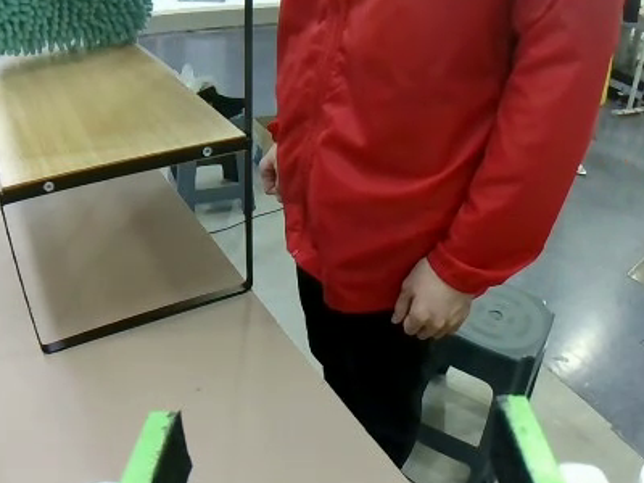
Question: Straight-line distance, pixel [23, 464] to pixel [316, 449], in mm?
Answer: About 221 millimeters.

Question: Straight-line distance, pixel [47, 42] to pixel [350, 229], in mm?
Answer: About 456 millimeters.

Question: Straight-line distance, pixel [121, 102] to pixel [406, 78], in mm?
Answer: About 279 millimeters.

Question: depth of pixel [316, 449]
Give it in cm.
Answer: About 41.2 centimeters.

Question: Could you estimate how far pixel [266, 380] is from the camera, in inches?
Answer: About 18.4 inches.

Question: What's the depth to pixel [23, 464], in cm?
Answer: About 36.6 centimeters.

